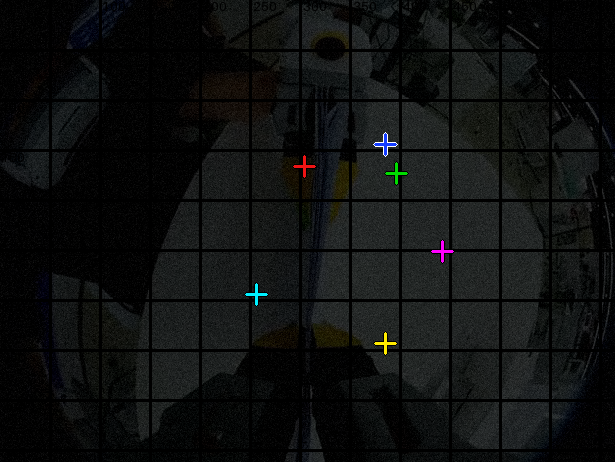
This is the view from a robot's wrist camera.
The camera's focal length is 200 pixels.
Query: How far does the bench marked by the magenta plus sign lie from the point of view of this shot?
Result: About 30.9 cm.
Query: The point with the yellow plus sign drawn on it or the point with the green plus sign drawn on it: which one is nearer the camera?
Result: The point with the yellow plus sign drawn on it sits closer.
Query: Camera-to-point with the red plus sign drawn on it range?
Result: 13.4 cm or so.
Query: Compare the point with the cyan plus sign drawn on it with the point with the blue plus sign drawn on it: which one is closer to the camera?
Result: the point with the cyan plus sign drawn on it
